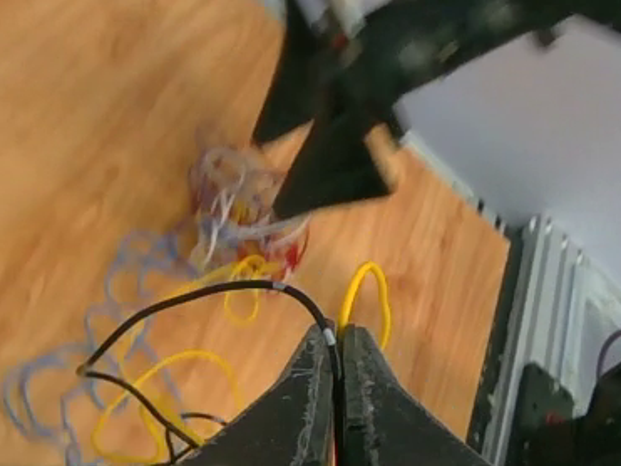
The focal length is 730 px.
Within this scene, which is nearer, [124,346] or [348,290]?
[124,346]

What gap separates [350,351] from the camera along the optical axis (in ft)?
0.407

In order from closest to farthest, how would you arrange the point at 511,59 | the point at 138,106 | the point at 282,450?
the point at 282,450 < the point at 138,106 < the point at 511,59

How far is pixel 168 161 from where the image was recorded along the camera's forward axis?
551mm

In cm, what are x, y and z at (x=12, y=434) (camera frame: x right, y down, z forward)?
(-16.5, 11.3, 40.6)

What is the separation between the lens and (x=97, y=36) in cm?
56.1

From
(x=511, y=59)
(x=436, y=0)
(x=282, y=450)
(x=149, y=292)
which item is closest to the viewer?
(x=282, y=450)

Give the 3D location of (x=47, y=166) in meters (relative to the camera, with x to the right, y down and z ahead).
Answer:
(-0.173, -0.043, 0.488)

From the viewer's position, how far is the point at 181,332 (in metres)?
0.497

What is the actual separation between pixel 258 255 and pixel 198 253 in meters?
0.044

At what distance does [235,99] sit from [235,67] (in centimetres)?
3.4

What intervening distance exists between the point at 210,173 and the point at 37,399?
0.720 ft

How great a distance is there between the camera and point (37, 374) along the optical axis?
427 millimetres

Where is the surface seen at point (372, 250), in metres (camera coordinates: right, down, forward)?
(0.056, 0.016, 0.648)

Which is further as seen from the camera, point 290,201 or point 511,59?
point 511,59

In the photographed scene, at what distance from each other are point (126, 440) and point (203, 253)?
0.148 metres

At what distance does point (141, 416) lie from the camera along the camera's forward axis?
45.5 centimetres

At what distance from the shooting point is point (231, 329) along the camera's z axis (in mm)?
522

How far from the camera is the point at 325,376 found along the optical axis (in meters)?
0.110

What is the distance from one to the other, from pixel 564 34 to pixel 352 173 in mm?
377

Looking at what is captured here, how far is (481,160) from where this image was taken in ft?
2.745

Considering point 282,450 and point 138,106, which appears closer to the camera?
point 282,450

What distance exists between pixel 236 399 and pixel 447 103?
445 mm
